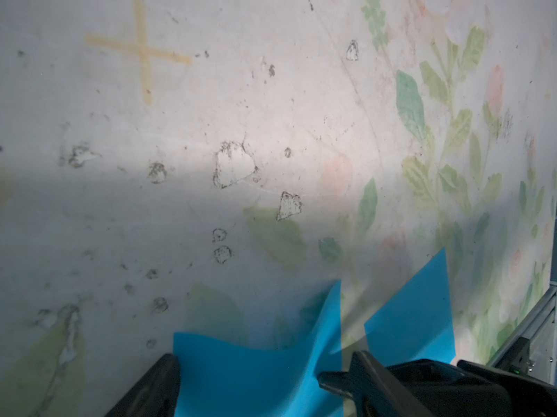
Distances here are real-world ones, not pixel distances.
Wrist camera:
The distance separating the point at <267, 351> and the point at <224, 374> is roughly 2.6 cm.
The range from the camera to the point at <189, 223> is 9.5 cm.
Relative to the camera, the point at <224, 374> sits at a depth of 9.8 cm.
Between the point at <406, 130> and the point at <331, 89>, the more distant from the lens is the point at <406, 130>.
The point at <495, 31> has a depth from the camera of 25.6 cm.
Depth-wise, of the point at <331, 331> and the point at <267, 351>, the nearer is the point at <267, 351>.
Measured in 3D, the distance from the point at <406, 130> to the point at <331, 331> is 14.3 cm.
